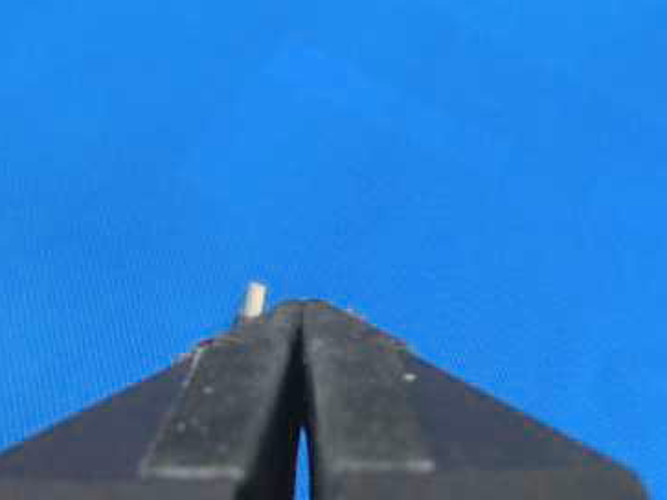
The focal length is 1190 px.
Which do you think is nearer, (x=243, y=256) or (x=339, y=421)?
(x=339, y=421)

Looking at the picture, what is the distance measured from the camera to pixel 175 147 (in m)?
0.318

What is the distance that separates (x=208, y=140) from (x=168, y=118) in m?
0.013

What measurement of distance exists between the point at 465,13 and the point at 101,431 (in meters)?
0.308

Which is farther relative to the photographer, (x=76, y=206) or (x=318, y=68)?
(x=318, y=68)

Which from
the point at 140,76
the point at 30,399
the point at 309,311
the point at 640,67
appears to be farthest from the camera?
the point at 640,67

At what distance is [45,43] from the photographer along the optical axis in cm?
33.6

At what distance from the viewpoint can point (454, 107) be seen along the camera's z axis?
355mm

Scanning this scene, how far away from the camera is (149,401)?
0.113 metres

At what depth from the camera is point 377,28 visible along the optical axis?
374 millimetres

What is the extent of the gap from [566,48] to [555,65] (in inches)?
0.47

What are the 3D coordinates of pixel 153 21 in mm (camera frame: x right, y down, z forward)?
(-53, -67, 353)

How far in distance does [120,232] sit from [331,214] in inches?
2.20

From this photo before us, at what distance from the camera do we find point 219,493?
0.305 feet

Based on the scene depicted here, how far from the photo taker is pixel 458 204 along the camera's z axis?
0.325m

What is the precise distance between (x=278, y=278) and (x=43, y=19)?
0.365 feet

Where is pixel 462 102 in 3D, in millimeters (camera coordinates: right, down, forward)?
(38, -44, 358)

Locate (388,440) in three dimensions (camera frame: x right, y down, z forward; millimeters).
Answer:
(5, 16, 100)

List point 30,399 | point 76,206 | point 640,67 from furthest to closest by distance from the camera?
point 640,67
point 76,206
point 30,399

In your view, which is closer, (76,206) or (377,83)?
(76,206)

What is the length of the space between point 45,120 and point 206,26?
0.214 feet

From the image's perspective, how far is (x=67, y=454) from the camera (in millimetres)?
98

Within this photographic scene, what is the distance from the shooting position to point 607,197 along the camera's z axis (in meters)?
0.341
